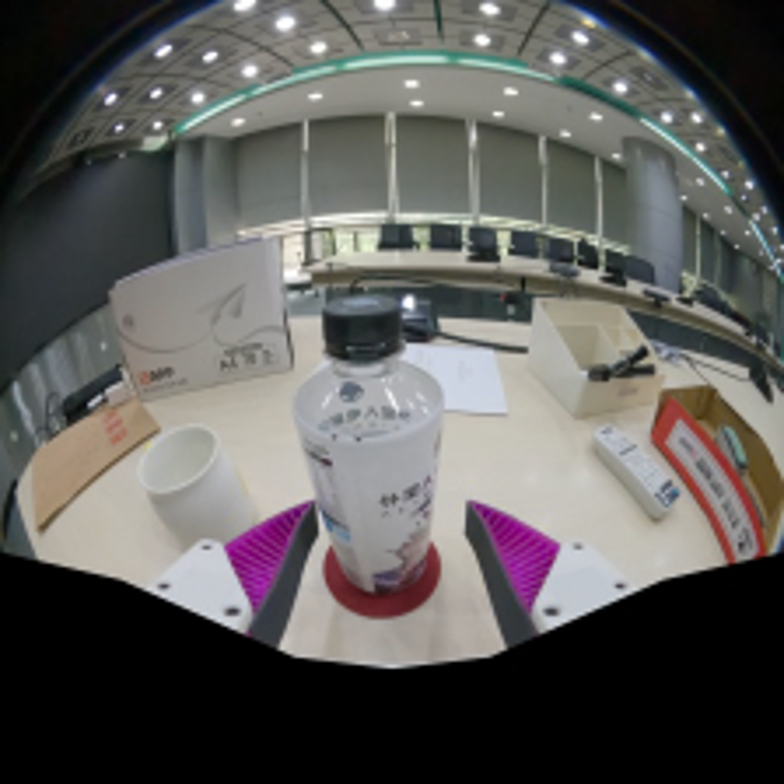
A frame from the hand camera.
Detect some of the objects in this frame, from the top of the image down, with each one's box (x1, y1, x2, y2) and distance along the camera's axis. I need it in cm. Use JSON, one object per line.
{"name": "black office chair", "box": [430, 224, 462, 252], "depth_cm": 413.1}
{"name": "black office chair", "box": [378, 224, 420, 252], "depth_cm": 419.8}
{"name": "black office chair", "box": [469, 228, 500, 262], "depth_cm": 437.8}
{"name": "black office chair", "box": [508, 231, 539, 259], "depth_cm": 406.3}
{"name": "white cardboard box", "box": [108, 238, 294, 399], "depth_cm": 39.4}
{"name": "black office chair", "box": [546, 238, 574, 262], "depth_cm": 407.9}
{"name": "black office chair", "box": [578, 238, 598, 270], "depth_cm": 431.9}
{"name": "plastic bottle", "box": [294, 294, 444, 595], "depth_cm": 11.1}
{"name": "beige open box", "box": [528, 298, 665, 416], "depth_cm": 42.0}
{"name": "white paper sheet", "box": [402, 343, 508, 416], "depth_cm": 45.6}
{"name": "white cup", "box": [136, 424, 259, 546], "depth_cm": 22.9}
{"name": "white power strip", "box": [147, 539, 252, 634], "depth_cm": 6.7}
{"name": "red round coaster", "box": [322, 542, 441, 620], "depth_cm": 17.6}

